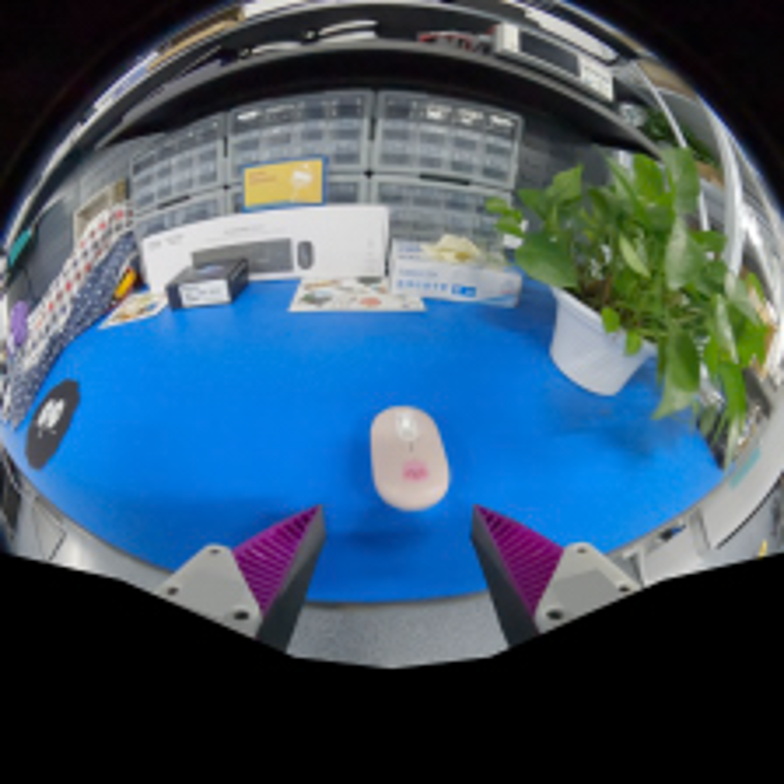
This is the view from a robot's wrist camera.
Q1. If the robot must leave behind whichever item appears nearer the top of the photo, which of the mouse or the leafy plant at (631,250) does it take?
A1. the mouse

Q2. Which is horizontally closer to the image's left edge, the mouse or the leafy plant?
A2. the mouse

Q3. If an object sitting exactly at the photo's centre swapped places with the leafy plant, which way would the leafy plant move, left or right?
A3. left

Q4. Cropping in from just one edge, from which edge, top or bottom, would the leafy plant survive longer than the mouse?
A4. bottom

